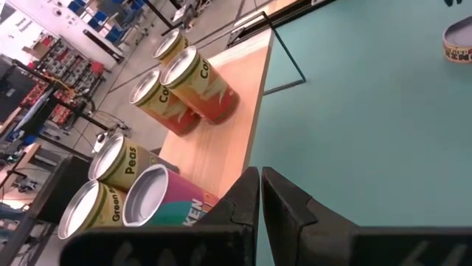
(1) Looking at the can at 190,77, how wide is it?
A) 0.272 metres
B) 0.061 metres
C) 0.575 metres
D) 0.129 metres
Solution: B)
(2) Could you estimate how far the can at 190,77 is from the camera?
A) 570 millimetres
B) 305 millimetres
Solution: B)
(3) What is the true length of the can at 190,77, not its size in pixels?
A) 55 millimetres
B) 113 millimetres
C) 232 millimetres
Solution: B)
